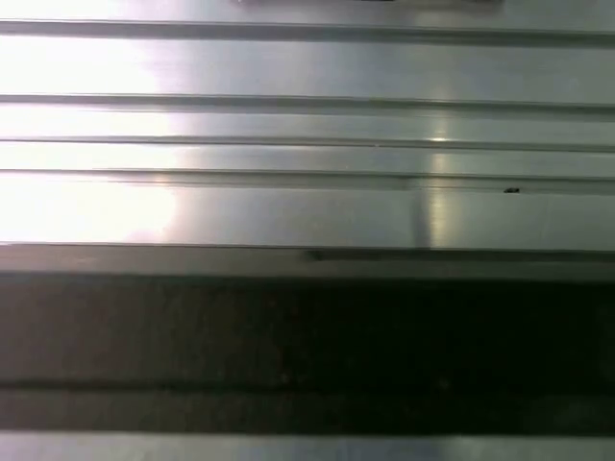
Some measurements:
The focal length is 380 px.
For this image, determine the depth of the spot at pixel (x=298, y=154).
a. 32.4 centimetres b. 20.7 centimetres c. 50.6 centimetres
b.

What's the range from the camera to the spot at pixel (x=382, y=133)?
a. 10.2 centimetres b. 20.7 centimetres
b.

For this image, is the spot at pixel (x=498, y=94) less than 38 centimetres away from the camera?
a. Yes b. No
a.

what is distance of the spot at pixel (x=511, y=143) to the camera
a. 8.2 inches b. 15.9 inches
a.

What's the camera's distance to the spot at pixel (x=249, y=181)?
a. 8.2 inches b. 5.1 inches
a.

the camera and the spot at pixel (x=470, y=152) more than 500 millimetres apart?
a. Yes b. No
b.

